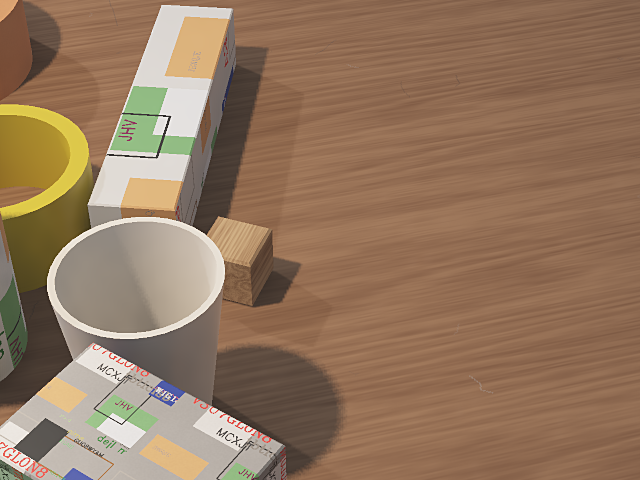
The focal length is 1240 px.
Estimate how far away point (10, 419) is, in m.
0.43
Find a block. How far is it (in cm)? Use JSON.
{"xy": [243, 258], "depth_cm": 59.1}
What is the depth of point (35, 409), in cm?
43.9
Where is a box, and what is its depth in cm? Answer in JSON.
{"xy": [169, 119], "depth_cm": 65.4}
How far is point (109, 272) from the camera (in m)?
0.53
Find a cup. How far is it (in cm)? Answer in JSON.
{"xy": [144, 296], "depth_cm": 54.5}
